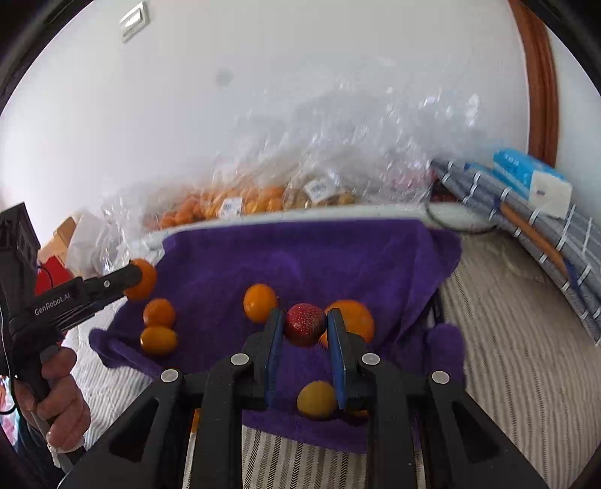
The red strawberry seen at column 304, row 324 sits 0.108 meters from the camera.
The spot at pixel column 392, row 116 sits 0.231 meters from the camera.
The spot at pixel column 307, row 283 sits 0.229 meters from the camera.
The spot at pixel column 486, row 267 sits 0.196 meters from the camera.
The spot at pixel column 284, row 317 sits 0.113 meters from the camera.
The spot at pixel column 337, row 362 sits 0.081 meters from the camera.
